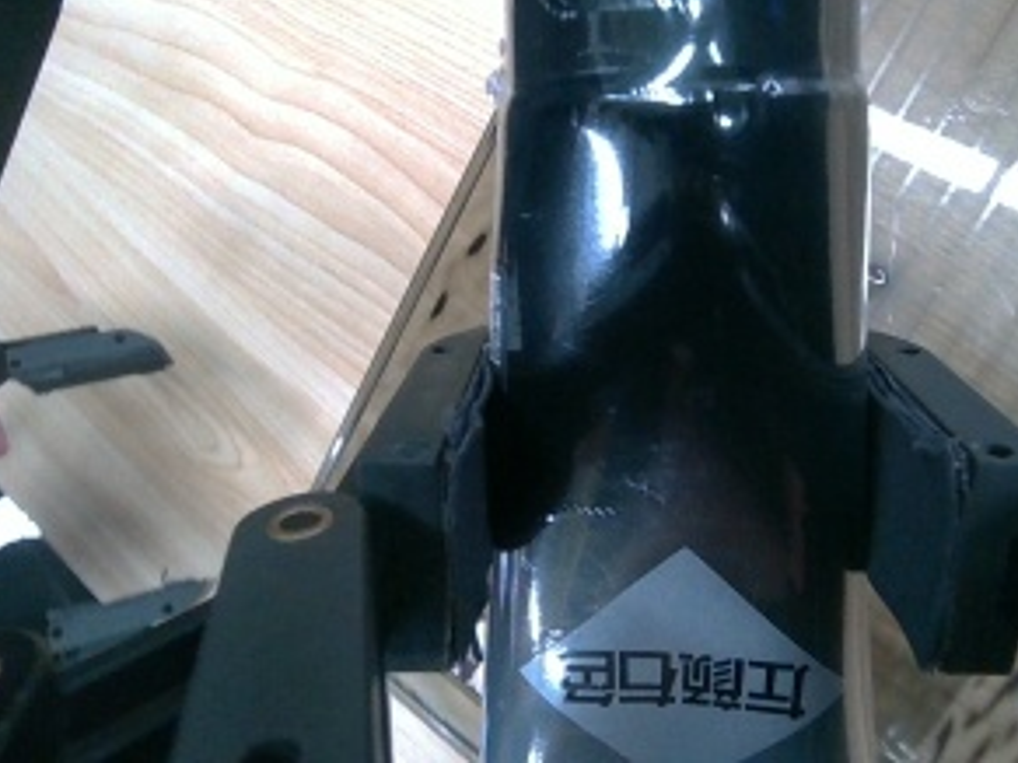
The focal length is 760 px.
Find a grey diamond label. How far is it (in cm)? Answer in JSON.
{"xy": [673, 677], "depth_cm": 7.7}
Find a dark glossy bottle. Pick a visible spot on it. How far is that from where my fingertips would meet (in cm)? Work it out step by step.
Where the fingertips would meet: pixel (664, 386), depth ≈ 11.2 cm
Dark glossy bottle: pixel (680, 281), depth ≈ 7.5 cm
Forward = object depth - fingertip depth = 7.5 - 11.2 = -3.7 cm
Right of the fingertips ≈ -0.1 cm
Down from the fingertips ≈ -1.2 cm
Total distance = √(forward² + right² + down²) = √((-3.7)² + (-0.1)² + (-1.2)²) = 3.9 cm
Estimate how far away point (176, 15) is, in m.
0.289
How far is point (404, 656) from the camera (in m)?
0.073
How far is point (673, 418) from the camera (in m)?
0.076
